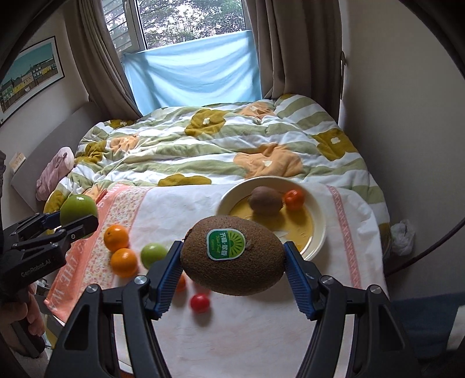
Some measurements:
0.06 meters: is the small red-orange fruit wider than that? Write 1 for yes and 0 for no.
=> 0
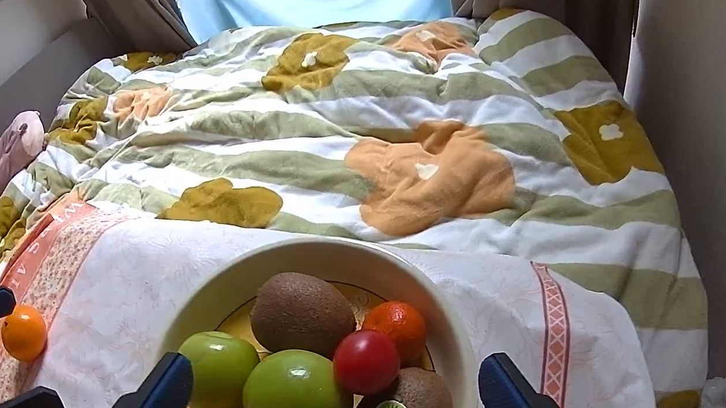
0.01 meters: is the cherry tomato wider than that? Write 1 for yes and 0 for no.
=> 1
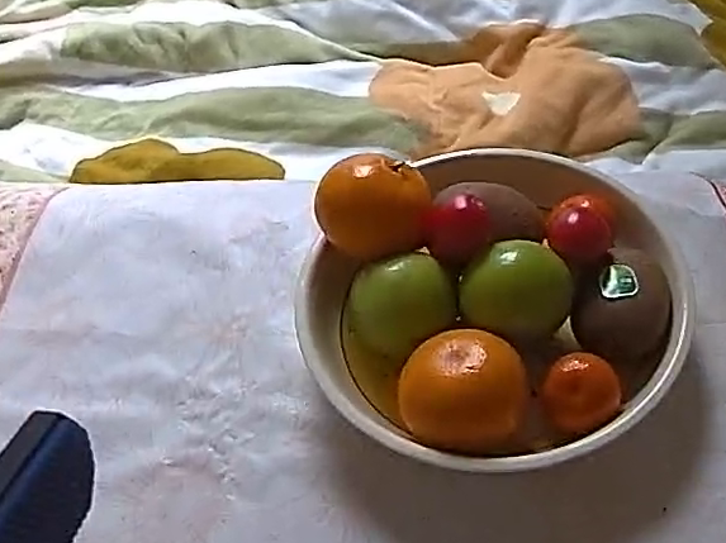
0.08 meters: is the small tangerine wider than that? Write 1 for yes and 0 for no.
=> 0
